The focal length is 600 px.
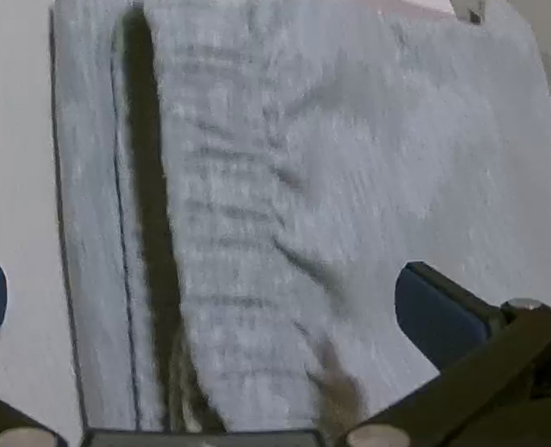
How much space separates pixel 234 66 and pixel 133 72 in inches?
1.29

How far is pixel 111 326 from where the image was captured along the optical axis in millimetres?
162

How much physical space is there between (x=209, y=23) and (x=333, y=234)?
74 mm

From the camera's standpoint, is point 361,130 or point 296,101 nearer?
point 296,101

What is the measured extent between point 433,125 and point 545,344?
170 mm

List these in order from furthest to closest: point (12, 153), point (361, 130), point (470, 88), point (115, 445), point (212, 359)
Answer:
1. point (470, 88)
2. point (361, 130)
3. point (12, 153)
4. point (212, 359)
5. point (115, 445)

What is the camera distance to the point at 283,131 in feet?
0.593

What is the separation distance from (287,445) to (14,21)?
0.168 meters

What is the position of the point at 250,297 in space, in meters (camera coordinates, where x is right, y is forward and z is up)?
(-0.006, 0.157, -0.019)

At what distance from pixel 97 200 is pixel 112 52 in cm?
4.9

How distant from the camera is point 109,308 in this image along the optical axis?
16.3 centimetres

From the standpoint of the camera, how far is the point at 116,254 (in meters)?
0.166

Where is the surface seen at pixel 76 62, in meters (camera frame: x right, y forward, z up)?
(-0.061, 0.174, 0.049)

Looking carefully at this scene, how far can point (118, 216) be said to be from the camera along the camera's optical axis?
16.8 centimetres

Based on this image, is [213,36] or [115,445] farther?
[213,36]

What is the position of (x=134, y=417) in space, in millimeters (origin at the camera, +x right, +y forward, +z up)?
(-38, 158, -55)

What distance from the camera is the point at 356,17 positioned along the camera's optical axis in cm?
23.1

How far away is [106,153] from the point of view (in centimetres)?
17.1

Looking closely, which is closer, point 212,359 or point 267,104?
point 212,359

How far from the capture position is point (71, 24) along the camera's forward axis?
17.6cm

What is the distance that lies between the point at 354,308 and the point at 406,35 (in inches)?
5.40

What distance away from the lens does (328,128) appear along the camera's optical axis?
19.9 centimetres

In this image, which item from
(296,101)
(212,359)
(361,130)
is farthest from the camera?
(361,130)
